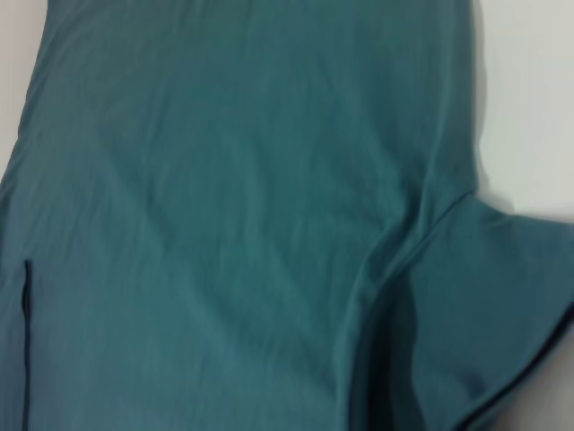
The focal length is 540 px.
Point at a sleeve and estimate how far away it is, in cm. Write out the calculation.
Location: (481, 313)
Edge pixels: (392, 300), (552, 347)
Span in the image = sqrt((552 - 392)**2 + (347 - 300)**2) = 167 px
Actual span ~ 6.6 cm
Distance from the camera = focal length * actual span / span in the image = 540 * 6.6 / 167 = 21.3 cm
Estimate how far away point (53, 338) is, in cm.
43.1
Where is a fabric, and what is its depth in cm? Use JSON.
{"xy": [257, 241], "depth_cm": 31.7}
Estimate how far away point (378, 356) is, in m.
0.241
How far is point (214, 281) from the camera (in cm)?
32.9
